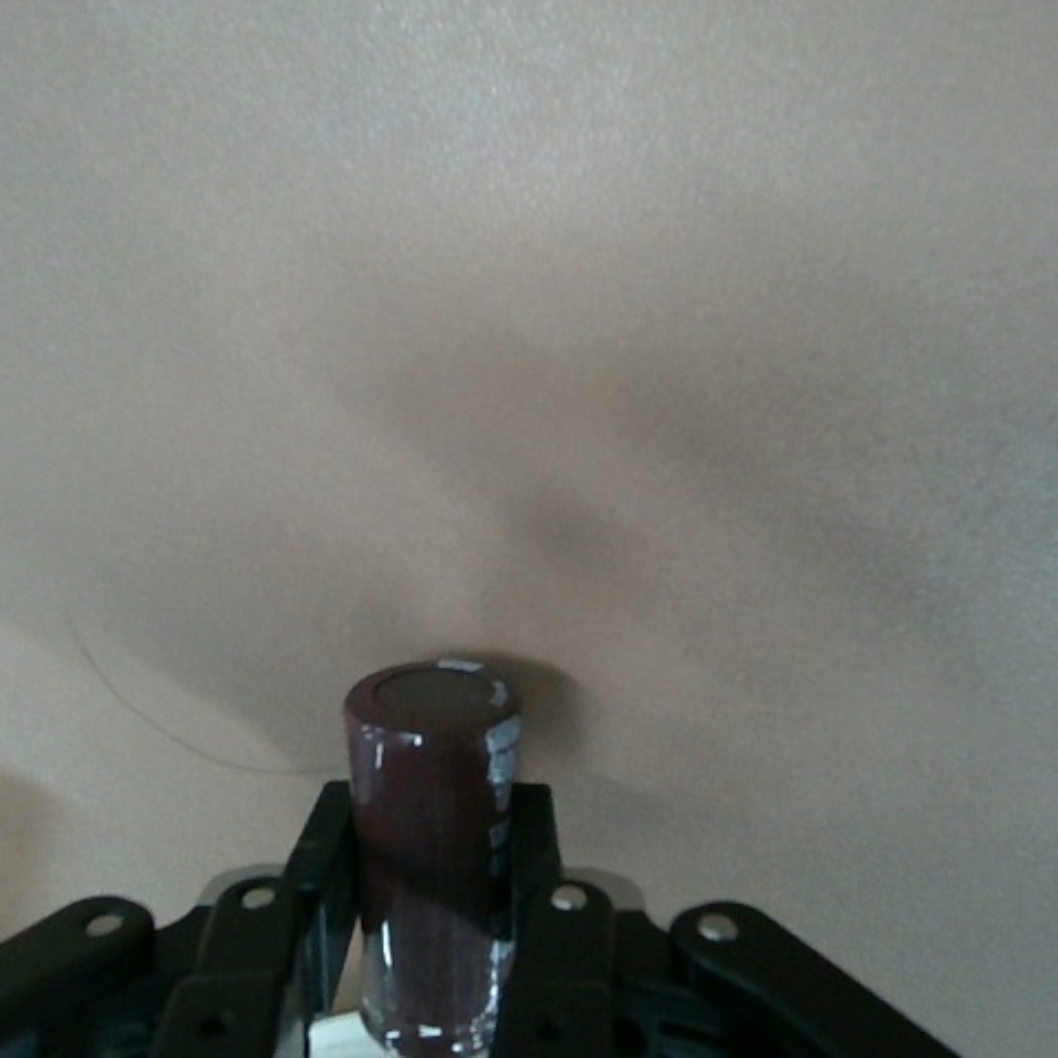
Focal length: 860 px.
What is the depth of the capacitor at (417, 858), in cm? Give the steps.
True size: about 2.4 cm
Edge pixels: (360, 858), (505, 858)
Size in the image = 505 - 360 = 145 px
Depth = focal length * true size / size in the image = 860 * 2.4 / 145 = 14.2 cm
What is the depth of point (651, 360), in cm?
13.8
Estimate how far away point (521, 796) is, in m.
0.152
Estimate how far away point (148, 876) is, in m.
0.197
